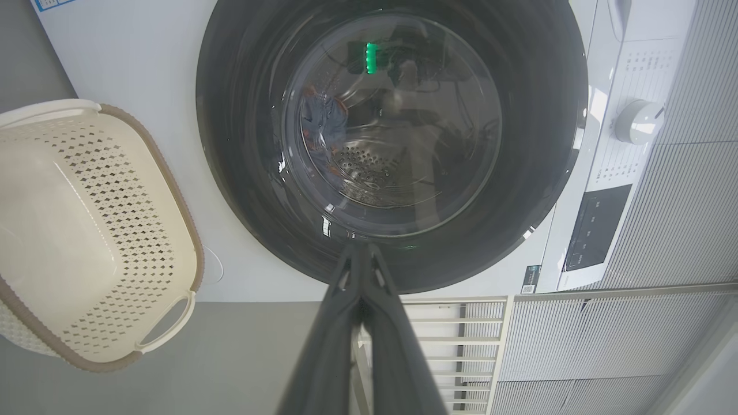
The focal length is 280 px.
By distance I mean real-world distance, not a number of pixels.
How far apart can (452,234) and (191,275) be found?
42.4 cm

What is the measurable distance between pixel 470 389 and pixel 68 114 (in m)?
2.537

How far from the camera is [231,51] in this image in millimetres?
315

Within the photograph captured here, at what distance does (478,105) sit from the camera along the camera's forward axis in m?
0.363

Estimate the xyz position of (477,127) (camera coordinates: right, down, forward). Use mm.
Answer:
(144, -128, 377)

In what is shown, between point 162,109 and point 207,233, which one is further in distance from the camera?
point 207,233

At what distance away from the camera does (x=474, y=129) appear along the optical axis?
0.378 m

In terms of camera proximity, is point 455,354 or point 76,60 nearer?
point 76,60

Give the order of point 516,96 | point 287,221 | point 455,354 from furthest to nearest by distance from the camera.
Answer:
1. point 455,354
2. point 287,221
3. point 516,96

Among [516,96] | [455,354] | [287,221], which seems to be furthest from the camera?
[455,354]

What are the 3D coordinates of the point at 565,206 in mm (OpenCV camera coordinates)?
(299, -26, 424)

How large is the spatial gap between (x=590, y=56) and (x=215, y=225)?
1.919 ft

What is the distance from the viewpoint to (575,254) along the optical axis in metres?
0.470

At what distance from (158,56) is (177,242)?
0.274 metres

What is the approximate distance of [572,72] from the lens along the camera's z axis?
297 millimetres

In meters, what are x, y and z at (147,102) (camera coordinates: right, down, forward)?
(-0.310, -0.168, 0.382)

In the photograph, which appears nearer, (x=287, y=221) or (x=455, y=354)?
(x=287, y=221)

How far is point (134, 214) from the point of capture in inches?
17.21

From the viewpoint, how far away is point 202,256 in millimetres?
468

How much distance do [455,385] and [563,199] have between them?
84.33 inches

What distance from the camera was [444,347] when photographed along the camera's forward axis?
1.913m

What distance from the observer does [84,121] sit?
32.8 centimetres

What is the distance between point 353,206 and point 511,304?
1498 mm
